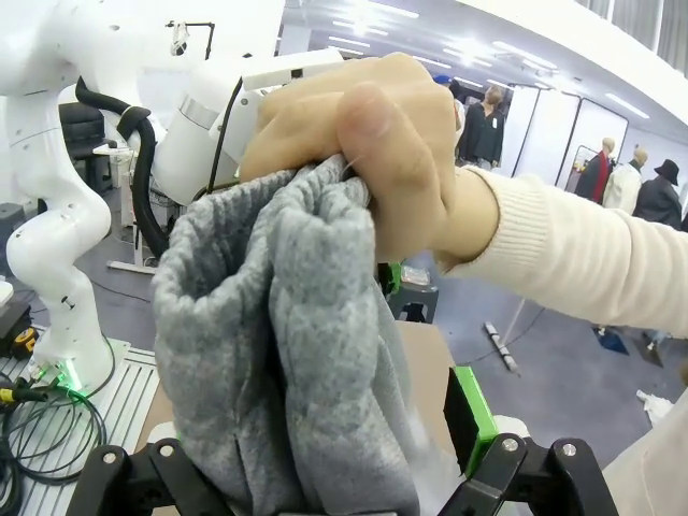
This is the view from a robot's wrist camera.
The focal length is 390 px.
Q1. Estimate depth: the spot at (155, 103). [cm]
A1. about 311.0 cm

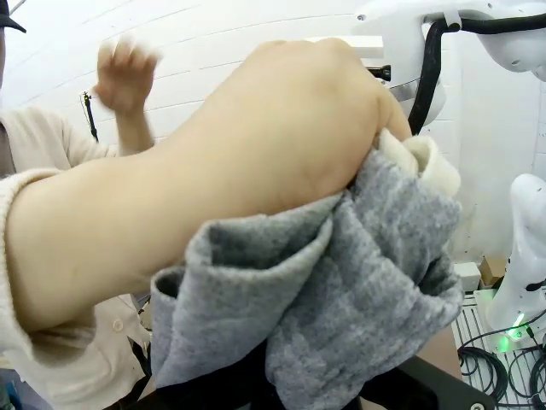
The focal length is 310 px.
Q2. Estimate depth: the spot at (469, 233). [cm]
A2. about 168.6 cm

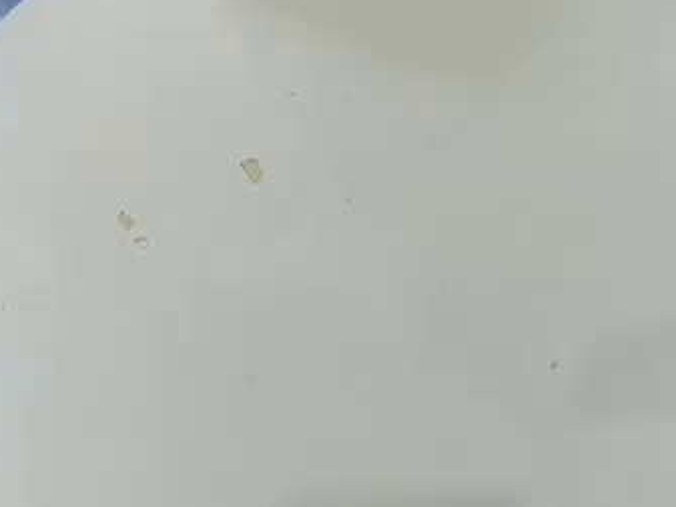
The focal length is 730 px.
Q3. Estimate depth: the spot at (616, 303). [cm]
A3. about 23.6 cm

